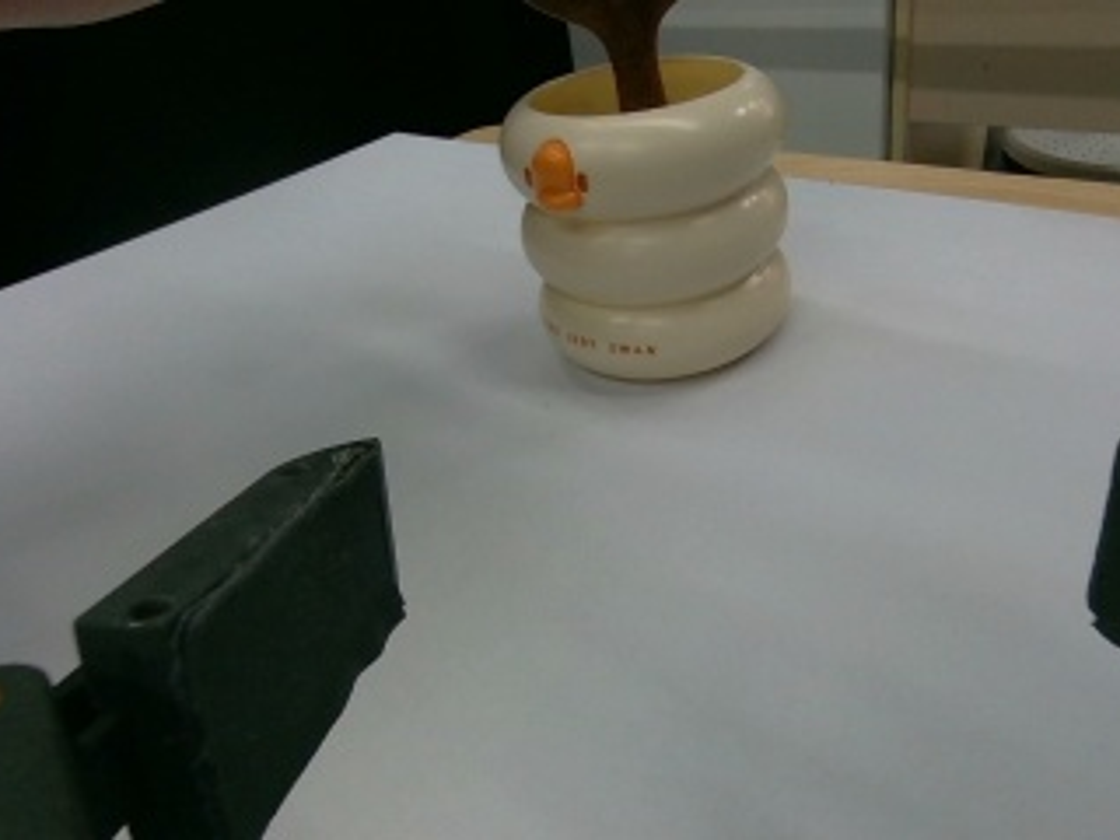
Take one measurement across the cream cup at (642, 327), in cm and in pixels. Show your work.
Physical size ≈ 9.2 cm
Opposite edges: (554, 341), (785, 306)
Apparent size = √((785 - 554)² + (341 - 306)²) = 234 px
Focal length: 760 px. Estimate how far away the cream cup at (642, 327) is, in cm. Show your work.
Depth = focal length · physical size / apparent size = 760 · 9.2 / 234 = 29.9 cm
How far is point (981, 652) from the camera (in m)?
0.18
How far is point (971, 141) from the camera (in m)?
1.79
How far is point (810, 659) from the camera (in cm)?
18.9
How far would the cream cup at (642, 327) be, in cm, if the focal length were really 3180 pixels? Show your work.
Depth = focal length · physical size / apparent size = 3180 · 9.2 / 234 = 125.0 cm
